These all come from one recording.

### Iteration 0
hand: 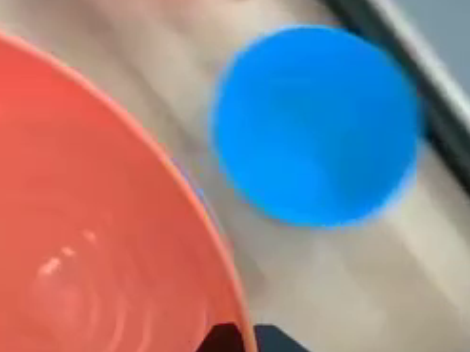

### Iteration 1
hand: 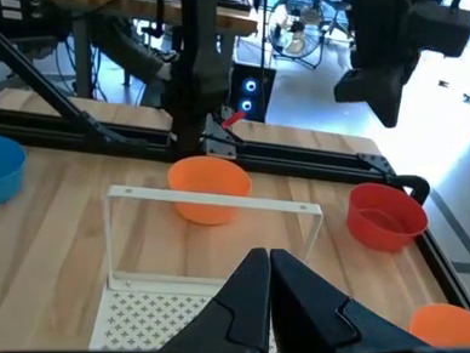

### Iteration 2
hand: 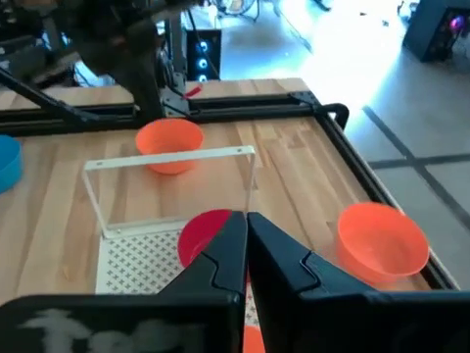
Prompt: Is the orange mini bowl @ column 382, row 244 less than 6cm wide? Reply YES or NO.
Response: NO

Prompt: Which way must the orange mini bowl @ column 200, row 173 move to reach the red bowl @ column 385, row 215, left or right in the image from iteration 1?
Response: right

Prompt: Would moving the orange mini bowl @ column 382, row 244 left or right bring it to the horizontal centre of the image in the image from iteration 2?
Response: left

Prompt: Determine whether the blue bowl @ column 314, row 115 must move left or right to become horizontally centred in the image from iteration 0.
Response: left

